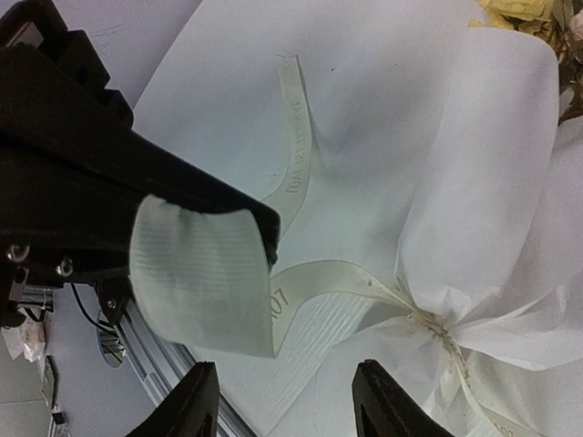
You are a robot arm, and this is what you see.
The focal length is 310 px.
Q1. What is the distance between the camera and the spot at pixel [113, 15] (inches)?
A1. 15.0 in

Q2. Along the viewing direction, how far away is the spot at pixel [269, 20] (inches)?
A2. 13.4 in

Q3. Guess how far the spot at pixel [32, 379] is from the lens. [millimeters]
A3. 616 mm

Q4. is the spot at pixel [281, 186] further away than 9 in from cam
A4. Yes

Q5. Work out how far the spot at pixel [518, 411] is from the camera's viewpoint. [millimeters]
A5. 149 mm

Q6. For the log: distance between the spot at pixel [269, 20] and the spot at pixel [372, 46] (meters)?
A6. 0.156 m

